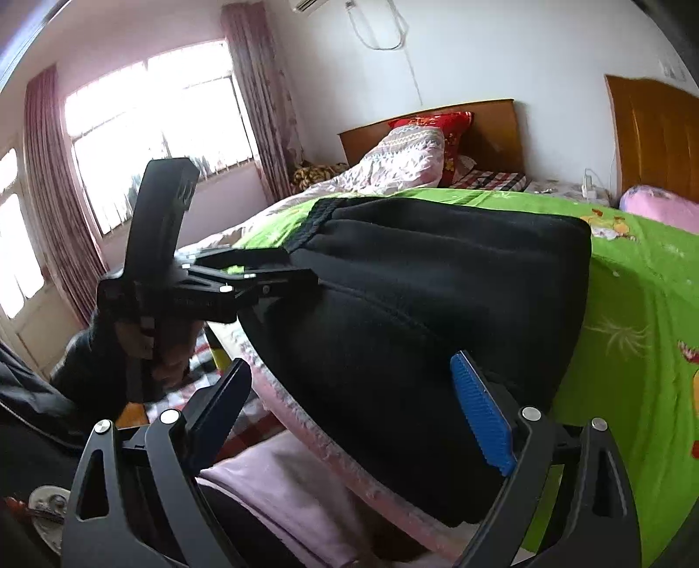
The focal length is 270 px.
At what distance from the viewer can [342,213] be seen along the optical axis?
0.943 ft

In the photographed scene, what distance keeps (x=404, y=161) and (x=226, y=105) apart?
195.5 centimetres

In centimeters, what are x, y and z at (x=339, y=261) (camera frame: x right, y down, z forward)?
(-1.0, -2.3, 22.2)

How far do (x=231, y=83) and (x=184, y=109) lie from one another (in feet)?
1.79

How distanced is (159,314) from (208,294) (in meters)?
0.04

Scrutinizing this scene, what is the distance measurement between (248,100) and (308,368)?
2.49m

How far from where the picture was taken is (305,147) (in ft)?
8.17

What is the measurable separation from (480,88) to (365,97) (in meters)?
0.93

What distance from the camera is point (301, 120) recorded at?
7.575ft

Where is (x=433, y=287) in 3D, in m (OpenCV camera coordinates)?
(0.049, -0.001, 0.157)

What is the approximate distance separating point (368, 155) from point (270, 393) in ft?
5.38

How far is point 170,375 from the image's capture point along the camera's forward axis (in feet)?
0.60

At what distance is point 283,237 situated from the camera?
0.54m

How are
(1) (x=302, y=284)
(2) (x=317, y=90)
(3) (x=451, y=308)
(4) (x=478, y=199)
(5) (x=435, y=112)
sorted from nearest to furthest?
(3) (x=451, y=308)
(1) (x=302, y=284)
(4) (x=478, y=199)
(5) (x=435, y=112)
(2) (x=317, y=90)

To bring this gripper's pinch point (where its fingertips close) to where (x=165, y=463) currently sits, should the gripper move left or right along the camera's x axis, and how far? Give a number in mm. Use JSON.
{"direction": "left", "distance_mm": 48}

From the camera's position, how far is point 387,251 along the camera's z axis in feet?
0.69

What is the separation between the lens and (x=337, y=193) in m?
1.49

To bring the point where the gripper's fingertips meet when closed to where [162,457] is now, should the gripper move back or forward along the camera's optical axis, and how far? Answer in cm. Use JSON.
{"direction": "back", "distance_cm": 8.3}

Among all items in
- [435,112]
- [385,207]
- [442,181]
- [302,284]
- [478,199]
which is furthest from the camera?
[435,112]

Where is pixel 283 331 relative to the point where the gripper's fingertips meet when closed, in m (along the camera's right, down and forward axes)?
(-0.046, -0.009, 0.046)

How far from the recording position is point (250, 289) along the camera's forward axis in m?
0.15

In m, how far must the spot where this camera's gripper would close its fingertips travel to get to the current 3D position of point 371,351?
0.01

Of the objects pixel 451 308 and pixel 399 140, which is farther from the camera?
pixel 399 140

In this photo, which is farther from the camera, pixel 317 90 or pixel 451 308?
pixel 317 90

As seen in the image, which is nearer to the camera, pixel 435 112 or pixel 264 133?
pixel 435 112

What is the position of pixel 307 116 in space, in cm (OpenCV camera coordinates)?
(-42.6, -168.1, 221.5)

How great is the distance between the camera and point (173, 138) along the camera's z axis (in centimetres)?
172.3
